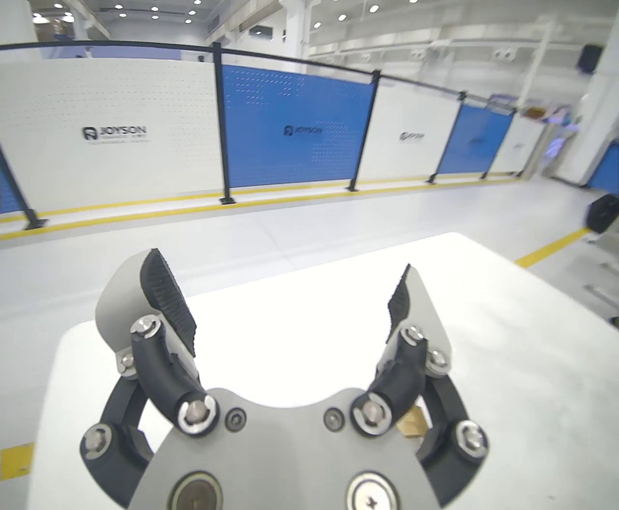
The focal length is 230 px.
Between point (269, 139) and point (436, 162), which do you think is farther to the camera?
point (436, 162)

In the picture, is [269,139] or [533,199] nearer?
[269,139]

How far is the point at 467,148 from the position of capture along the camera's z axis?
3181 mm

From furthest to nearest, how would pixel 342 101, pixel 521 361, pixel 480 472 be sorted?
pixel 342 101 > pixel 521 361 > pixel 480 472

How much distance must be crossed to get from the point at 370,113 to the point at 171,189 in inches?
80.13

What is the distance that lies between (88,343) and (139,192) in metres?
1.871

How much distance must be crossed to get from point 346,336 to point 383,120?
271.1cm

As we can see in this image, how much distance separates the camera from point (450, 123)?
2804 millimetres

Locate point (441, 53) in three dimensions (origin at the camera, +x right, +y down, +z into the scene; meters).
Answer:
(3.593, -4.917, 5.164)

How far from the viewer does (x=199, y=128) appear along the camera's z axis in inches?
68.53

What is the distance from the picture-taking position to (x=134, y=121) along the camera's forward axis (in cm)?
154.0

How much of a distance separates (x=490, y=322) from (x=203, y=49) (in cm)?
212.1

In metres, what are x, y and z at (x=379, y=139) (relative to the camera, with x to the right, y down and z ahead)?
(0.959, -1.307, 2.521)

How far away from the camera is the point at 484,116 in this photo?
2.946m

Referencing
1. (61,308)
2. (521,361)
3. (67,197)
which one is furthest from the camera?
(67,197)

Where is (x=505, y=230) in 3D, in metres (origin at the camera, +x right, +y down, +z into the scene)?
(2.157, -0.274, 2.236)

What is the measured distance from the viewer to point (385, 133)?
2.502 meters

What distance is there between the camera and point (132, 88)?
1.433m

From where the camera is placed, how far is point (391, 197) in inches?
101.50

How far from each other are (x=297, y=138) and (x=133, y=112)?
1290 mm

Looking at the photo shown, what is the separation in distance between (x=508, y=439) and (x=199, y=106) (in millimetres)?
2167

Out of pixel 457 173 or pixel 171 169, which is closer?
pixel 171 169

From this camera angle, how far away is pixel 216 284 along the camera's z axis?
1.317 metres
